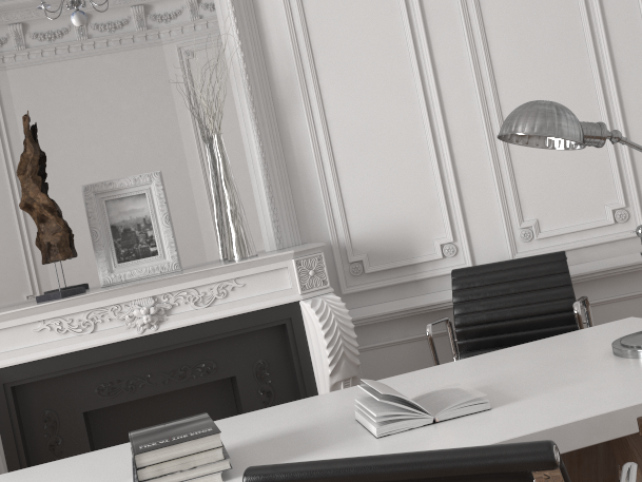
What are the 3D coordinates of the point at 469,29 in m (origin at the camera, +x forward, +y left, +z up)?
(4.04, -0.65, 0.92)

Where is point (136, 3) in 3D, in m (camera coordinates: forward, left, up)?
(3.94, 0.78, 1.01)

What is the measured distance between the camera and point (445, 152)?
406 centimetres

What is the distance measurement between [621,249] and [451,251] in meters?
0.74

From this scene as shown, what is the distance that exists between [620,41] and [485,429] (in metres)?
2.55

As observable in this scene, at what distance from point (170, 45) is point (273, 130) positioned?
1.87 ft

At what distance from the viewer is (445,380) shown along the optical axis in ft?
8.48

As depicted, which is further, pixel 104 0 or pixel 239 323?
pixel 104 0

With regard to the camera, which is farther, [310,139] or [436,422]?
[310,139]

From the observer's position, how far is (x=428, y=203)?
13.4 feet

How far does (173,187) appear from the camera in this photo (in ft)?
13.0

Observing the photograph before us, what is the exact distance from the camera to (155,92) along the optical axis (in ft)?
13.0

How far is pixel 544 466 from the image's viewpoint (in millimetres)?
1236

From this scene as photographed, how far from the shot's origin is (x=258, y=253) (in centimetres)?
405

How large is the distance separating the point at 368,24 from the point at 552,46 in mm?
807

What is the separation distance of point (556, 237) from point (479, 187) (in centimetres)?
40

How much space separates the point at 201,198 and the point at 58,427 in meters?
1.10

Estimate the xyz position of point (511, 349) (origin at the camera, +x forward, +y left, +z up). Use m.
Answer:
(2.82, -0.58, -0.33)

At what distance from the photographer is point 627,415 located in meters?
1.96

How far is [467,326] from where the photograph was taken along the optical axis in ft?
12.5

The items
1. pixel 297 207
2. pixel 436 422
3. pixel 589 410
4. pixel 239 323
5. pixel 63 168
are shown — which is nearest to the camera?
pixel 589 410

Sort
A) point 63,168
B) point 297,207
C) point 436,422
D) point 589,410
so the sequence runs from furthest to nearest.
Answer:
1. point 297,207
2. point 63,168
3. point 436,422
4. point 589,410

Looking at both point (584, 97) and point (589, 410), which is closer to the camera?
point (589, 410)
